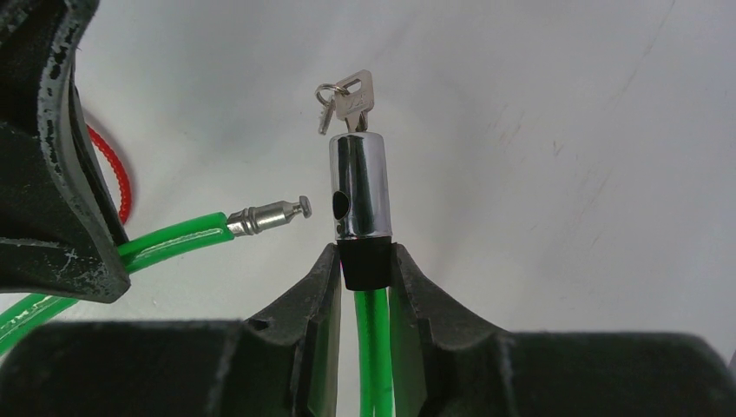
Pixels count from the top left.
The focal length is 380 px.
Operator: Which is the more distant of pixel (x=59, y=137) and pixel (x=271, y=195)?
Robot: Pixel (x=271, y=195) is the more distant one.
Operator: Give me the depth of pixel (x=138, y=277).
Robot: It's roughly 22.6 centimeters from the lens.
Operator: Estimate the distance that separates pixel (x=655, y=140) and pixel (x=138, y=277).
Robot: Close to 39.8 centimeters.
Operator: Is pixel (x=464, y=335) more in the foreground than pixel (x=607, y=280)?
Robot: Yes
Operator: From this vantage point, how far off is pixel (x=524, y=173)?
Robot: Estimated at 28.1 centimeters.
